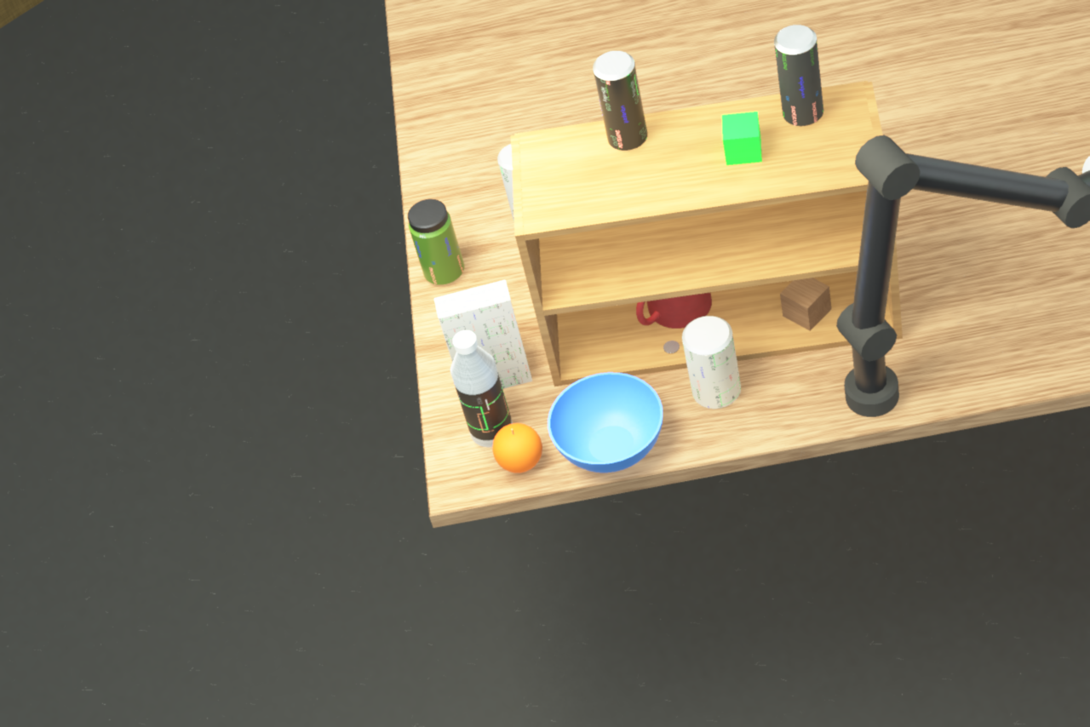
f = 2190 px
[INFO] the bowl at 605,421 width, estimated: 0.5 feet.
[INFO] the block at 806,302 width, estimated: 0.2 feet.
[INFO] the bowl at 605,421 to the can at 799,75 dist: 1.8 feet.
